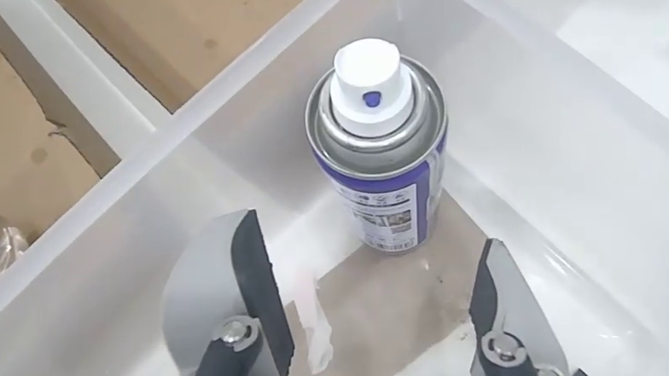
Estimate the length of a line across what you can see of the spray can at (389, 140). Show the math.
Actual size ≈ 4.0 cm
Edge pixels: (328, 175), (445, 109)
Apparent size = √((445 − 328)² + (175 − 109)²) = 134 px
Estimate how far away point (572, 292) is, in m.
0.195
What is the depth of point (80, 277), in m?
0.137
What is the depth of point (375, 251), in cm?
21.0
